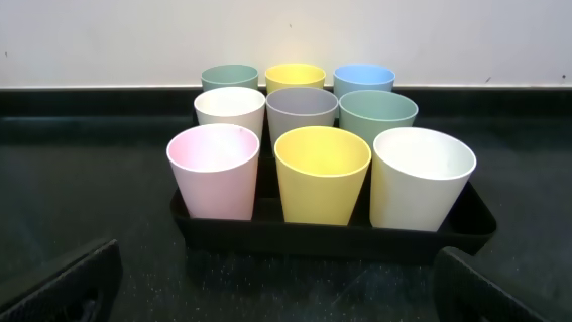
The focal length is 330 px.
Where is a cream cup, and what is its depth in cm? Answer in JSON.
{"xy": [421, 177], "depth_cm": 23.6}
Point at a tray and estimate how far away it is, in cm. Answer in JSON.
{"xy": [333, 240], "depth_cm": 27.3}
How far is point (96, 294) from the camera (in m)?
0.085
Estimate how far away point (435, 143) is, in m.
0.285
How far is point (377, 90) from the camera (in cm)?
36.2
